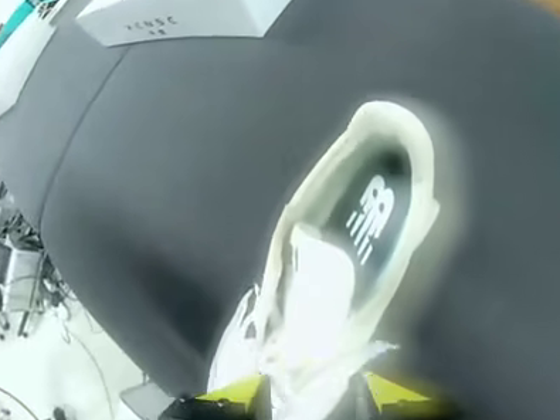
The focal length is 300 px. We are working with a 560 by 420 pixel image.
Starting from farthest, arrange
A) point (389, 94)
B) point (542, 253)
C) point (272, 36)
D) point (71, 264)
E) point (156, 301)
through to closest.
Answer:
point (71, 264) → point (272, 36) → point (156, 301) → point (389, 94) → point (542, 253)

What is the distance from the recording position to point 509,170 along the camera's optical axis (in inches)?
8.42

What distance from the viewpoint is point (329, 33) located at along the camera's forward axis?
304 millimetres

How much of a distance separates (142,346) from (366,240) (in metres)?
0.264

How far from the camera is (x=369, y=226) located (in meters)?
0.196

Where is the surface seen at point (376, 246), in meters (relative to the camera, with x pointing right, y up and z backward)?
(0.062, -0.023, -0.186)

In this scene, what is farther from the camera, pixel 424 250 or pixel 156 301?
pixel 156 301

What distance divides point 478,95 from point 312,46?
185mm

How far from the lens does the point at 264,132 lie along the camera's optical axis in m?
0.292

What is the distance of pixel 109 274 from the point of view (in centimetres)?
31.8

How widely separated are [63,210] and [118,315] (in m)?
0.211

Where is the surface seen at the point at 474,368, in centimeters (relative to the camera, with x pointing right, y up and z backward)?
(16.0, -12.7, -18.4)

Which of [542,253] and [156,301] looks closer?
[542,253]

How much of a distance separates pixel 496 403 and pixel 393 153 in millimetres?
231

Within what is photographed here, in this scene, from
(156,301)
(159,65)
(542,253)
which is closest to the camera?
(542,253)

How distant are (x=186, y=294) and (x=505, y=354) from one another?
30.3 centimetres

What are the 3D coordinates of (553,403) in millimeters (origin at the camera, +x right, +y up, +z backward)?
(254, -169, -144)

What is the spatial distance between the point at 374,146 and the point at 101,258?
1.104ft

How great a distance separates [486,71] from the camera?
9.49 inches

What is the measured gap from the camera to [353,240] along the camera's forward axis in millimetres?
200

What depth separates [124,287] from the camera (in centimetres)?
30.7

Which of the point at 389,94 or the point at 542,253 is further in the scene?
the point at 389,94

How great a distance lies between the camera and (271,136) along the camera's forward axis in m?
0.288
